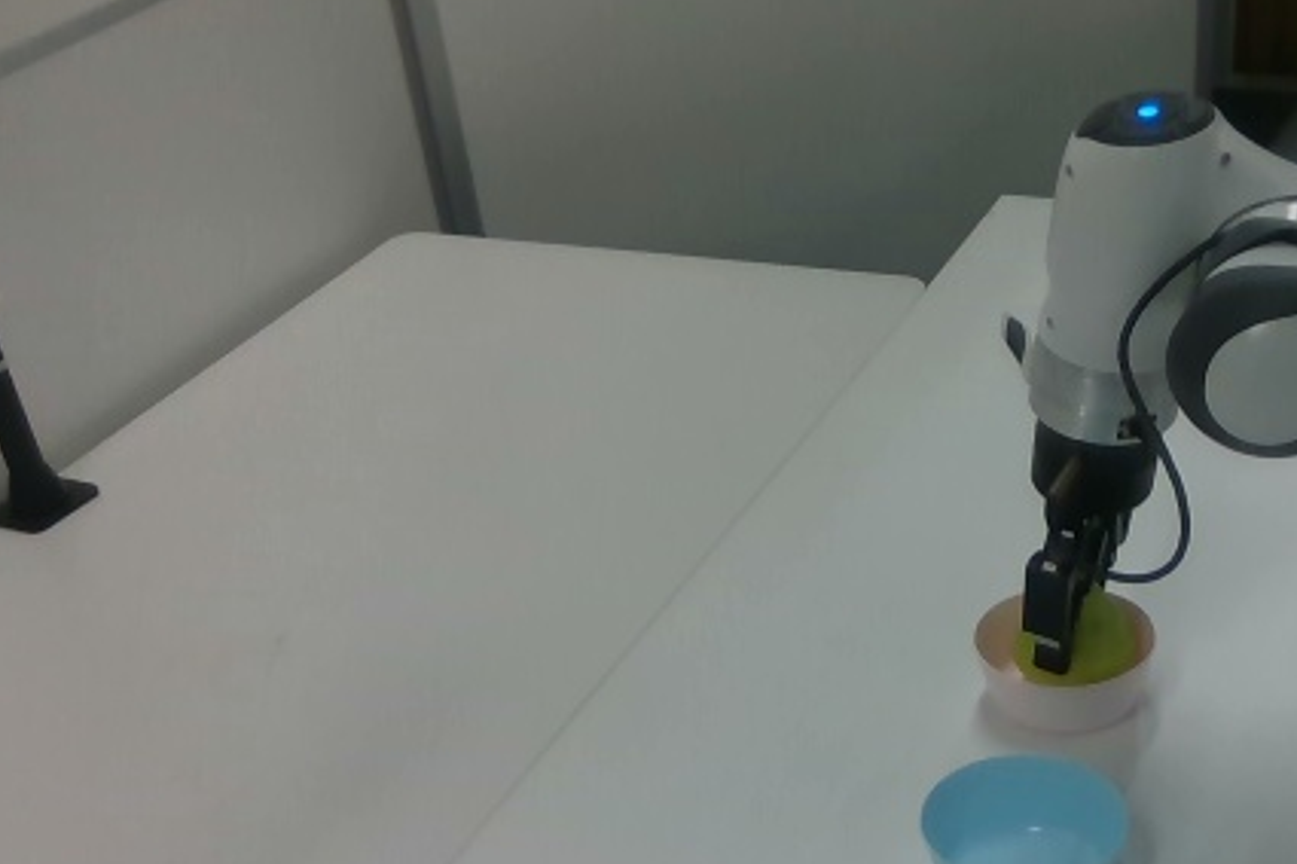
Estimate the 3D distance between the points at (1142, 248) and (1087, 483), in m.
0.153
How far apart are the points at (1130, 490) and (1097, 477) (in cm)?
2.4
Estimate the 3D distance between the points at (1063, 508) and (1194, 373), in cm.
18.1
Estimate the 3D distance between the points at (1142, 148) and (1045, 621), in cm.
29.6
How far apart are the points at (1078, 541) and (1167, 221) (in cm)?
20.8
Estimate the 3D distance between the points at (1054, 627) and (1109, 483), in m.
0.094
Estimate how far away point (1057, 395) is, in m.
1.034
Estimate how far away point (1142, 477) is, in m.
1.075
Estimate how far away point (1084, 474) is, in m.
1.064
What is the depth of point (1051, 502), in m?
1.086
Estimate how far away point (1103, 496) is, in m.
1.071
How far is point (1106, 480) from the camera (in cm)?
106.4
